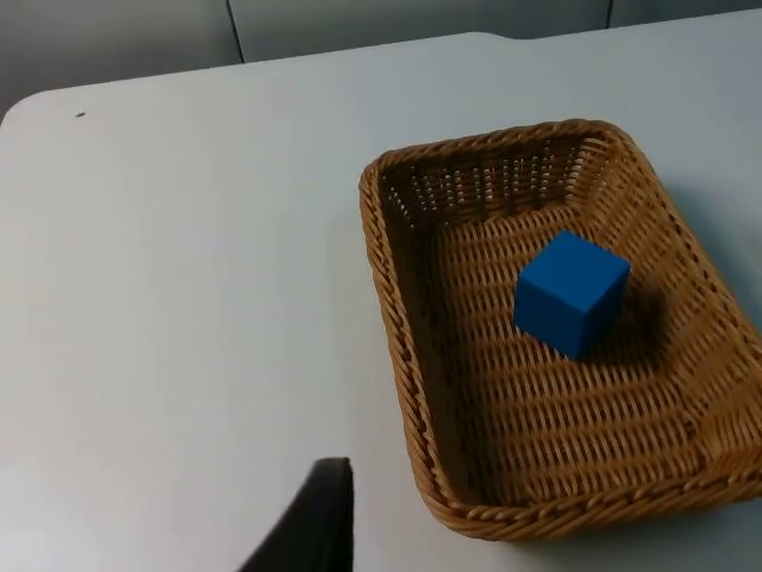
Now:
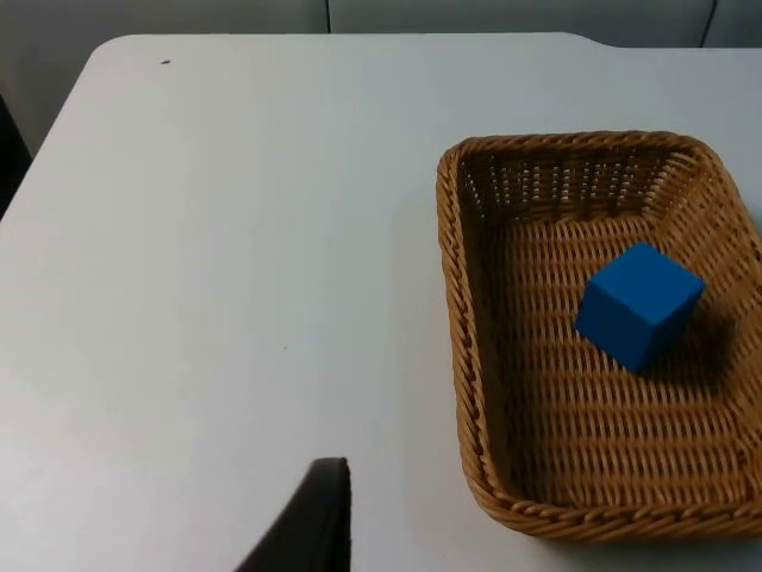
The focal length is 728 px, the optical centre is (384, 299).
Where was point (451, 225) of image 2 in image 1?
[379, 241]
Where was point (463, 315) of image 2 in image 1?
[400, 329]
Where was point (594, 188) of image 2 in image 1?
[516, 184]
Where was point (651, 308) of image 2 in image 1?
[581, 295]
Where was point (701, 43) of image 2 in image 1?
[607, 23]
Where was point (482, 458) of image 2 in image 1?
[434, 470]
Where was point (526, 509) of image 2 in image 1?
[482, 515]
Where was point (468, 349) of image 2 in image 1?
[408, 363]
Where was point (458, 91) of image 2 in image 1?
[375, 104]
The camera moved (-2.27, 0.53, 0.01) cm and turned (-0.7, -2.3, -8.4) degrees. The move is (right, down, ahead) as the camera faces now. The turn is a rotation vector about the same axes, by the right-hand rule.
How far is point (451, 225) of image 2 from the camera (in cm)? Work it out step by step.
Same point in image 1: (379, 241)
Lens distortion: small
Without the rotation = (379, 241) rotated by (0.7, 2.3, 8.4) degrees = (417, 234)
Disparity in x = 417 - 451 = -34 px
Pixels from centre = 417 - 384 = 33 px
Depth = (focal length * move right - pixels from centre * move ahead) / disparity = (728 * (-2.27) - 33 * 0.01) / (-34) = (-1652.56 - 0.33) / (-34) = -1652.89 / (-34) = 48.6 cm
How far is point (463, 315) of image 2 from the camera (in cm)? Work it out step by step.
Same point in image 1: (400, 329)
Lens distortion: small
Without the rotation = (400, 329) rotated by (0.7, 2.3, 8.4) degrees = (425, 324)
Disparity in x = 425 - 463 = -38 px
Pixels from centre = 425 - 384 = 41 px
Depth = (focal length * move right - pixels from centre * move ahead) / disparity = (728 * (-2.27) - 41 * 0.01) / (-38) = (-1652.56 - 0.41) / (-38) = -1652.97 / (-38) = 43.5 cm
